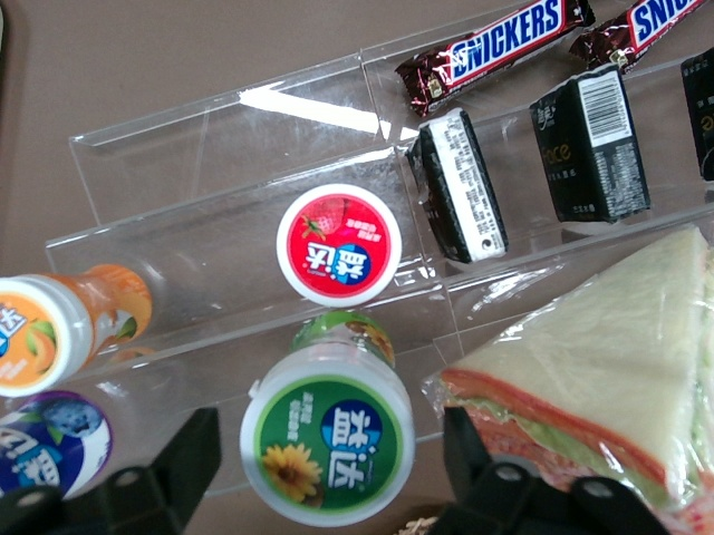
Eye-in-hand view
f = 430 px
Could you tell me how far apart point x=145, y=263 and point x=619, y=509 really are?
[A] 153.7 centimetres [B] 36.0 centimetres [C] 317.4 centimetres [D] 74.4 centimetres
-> B
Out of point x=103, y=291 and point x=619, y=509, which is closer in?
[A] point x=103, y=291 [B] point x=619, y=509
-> B
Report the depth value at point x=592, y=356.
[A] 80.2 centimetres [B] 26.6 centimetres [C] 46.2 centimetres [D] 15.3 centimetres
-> D
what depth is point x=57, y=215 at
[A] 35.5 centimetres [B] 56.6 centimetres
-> A
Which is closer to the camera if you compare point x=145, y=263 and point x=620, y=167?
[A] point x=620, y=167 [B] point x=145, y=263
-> A
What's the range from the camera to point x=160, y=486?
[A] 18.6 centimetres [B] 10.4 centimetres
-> B
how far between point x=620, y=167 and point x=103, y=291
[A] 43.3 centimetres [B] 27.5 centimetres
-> B
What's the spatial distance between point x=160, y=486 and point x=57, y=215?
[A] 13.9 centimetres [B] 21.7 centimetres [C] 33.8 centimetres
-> C
